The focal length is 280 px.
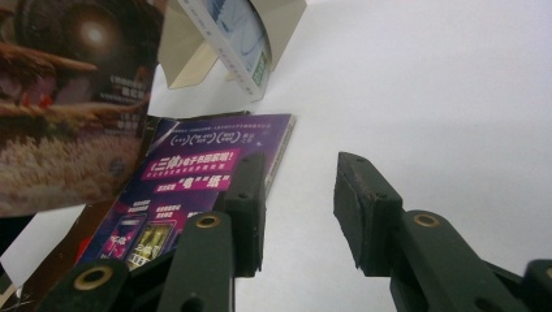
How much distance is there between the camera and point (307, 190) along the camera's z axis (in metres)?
0.21

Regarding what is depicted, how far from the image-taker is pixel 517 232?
0.14 m

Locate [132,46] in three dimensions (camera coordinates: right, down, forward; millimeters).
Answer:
(-138, -107, 271)

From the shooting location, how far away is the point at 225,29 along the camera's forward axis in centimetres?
26.3

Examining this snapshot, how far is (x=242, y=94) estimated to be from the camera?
0.34 metres

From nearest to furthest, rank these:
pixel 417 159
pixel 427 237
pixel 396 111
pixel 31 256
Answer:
1. pixel 427 237
2. pixel 417 159
3. pixel 396 111
4. pixel 31 256

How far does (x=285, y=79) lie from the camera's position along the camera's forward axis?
12.24 inches

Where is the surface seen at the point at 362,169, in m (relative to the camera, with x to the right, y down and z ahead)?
(0.027, 0.004, 0.088)

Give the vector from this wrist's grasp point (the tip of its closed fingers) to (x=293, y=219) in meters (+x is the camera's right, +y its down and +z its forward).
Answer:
(0.004, 0.039, 0.093)

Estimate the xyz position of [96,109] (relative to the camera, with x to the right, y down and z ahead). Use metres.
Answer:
(-0.171, -0.045, 0.268)

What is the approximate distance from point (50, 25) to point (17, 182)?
13.4 centimetres

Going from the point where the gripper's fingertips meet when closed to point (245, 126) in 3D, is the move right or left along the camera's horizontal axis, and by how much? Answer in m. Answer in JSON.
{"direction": "left", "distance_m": 0.038}

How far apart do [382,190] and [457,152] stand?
131 mm

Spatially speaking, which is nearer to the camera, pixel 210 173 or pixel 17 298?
pixel 210 173

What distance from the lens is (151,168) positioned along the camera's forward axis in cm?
31.4

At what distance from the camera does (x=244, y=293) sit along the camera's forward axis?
0.626 ft

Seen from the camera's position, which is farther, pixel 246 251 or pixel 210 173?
pixel 210 173

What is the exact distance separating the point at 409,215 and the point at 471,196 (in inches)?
4.47

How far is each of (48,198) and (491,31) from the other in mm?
403

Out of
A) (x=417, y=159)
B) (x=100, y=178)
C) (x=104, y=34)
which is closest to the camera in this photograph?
(x=417, y=159)

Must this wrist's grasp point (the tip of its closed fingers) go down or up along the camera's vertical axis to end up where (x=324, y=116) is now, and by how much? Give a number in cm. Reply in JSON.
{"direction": "up", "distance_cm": 4.2}

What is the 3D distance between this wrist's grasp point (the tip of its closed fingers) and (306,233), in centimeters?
9.4

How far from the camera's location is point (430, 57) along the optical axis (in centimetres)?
22.9

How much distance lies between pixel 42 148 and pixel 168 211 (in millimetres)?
121

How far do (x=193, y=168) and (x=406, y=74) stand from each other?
0.21 meters

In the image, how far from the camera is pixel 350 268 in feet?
0.55

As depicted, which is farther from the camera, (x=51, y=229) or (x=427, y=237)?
(x=51, y=229)
